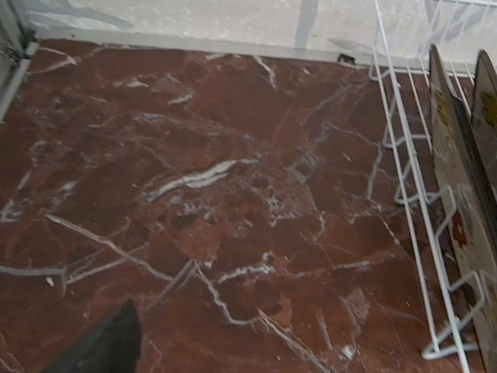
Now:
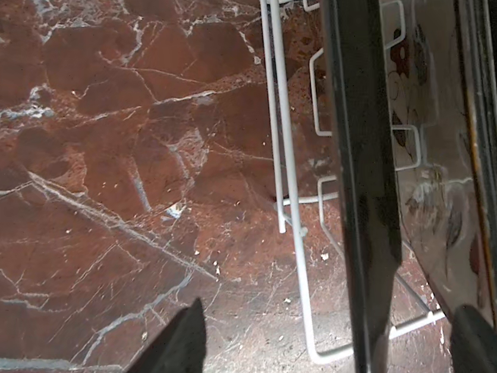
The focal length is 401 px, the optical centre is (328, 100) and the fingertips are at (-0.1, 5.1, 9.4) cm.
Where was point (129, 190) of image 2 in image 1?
[317, 330]
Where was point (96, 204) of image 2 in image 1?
[296, 338]
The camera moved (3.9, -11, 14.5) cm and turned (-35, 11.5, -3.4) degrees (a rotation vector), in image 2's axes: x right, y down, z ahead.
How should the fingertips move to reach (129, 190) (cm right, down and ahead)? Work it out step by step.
Match in image 1: (317, 330)
Lens distortion: small, but non-square pixels can throw off triangulation
Depth by eye ≈ 27.6 cm
Right of the camera ≈ -13.7 cm
Down from the camera ≈ 5.8 cm
From the fingertips = (right, down, depth) - fingertips = (-13.7, 5.8, 27.6) - (-0.1, 5.1, 9.4) = (-13.6, 0.7, 18.2) cm
Would closing now pinch that exact spot? no
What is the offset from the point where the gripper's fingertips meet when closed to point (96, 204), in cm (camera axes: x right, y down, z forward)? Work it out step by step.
Match in image 1: (296, 338)
Lens distortion: small, but non-square pixels can throw off triangulation
Depth by eye ≈ 26.7 cm
Right of the camera ≈ -15.5 cm
Down from the camera ≈ 6.5 cm
From the fingertips = (right, down, depth) - fingertips = (-15.5, 6.5, 26.7) - (-0.1, 5.1, 9.4) = (-15.4, 1.4, 17.3) cm
Would closing now pinch that exact spot? no
